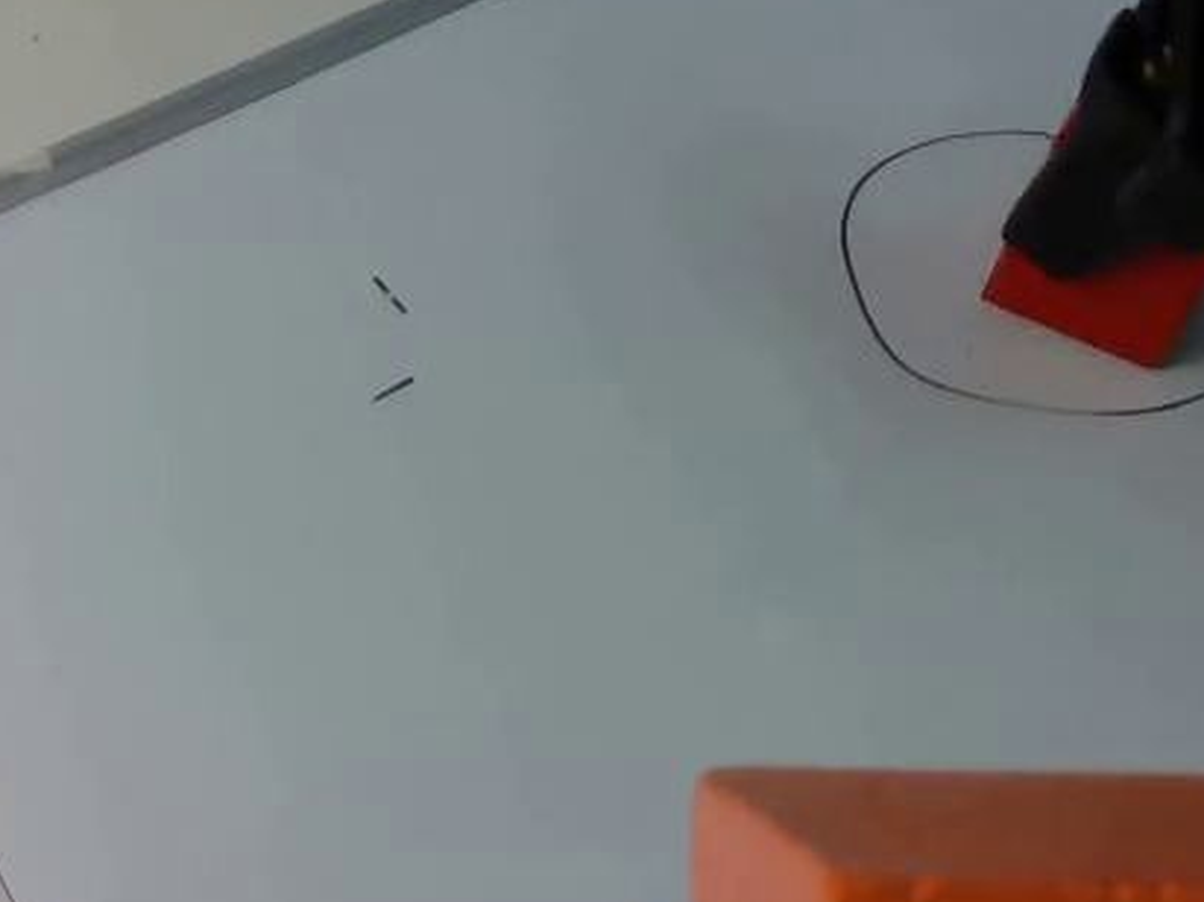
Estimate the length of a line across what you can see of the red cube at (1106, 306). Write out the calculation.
Actual span ≈ 5.0 cm
Edges: (1000, 308), (1196, 305)
Span in the image = √((1196 - 1000)² + (308 - 305)²) = 196 px
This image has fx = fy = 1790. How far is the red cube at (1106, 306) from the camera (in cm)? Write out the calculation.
Depth = focal length × actual span / span in the image = 1790 × 5.0 / 196 = 45.7 cm
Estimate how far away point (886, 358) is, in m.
0.488
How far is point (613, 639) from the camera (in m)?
0.443
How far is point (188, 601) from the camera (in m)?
0.455
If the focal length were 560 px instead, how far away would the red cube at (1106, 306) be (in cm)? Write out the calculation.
Depth = focal length × actual span / span in the image = 560 × 5.0 / 196 = 14.3 cm
